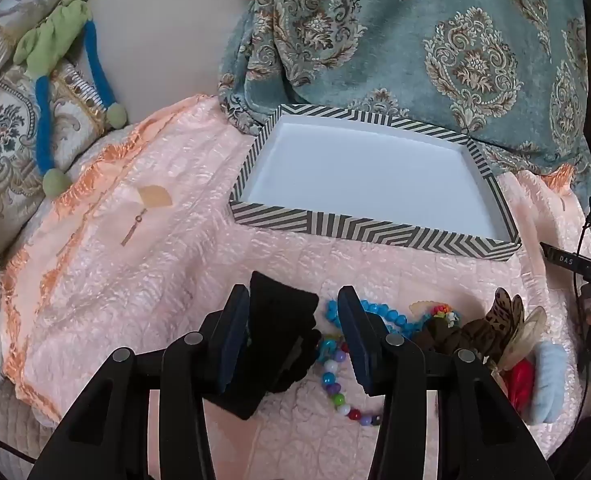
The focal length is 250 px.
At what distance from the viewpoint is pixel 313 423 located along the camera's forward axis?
142 mm

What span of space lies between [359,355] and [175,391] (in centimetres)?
6.0

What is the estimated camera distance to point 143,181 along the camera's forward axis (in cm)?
30.8

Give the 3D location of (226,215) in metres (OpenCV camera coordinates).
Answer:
(-0.072, -0.025, 0.254)

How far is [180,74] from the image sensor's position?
437 mm

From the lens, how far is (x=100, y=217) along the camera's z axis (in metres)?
0.263

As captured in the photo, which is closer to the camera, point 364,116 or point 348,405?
point 348,405

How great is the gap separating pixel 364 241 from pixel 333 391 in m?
0.145

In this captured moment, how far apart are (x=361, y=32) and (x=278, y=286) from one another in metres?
0.400

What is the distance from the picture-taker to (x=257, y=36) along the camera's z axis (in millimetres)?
309

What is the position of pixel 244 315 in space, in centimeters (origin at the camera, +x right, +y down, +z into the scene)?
(-2.2, 3.3, 10.4)

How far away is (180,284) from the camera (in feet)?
0.631

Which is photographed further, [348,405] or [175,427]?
[348,405]

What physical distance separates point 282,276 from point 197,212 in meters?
0.108

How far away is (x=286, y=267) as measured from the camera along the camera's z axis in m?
0.224

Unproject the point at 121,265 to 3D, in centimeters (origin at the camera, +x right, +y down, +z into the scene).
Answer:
(-18.9, 3.0, 22.4)

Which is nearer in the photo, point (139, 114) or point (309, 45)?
point (309, 45)

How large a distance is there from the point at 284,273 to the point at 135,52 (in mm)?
640

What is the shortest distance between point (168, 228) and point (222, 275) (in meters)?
0.100

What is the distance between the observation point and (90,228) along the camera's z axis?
0.251 meters

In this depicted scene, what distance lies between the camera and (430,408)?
0.141 m

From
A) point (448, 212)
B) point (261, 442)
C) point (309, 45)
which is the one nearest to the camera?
point (261, 442)

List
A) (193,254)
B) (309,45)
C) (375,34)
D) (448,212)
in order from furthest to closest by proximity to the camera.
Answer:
1. (309,45)
2. (375,34)
3. (448,212)
4. (193,254)
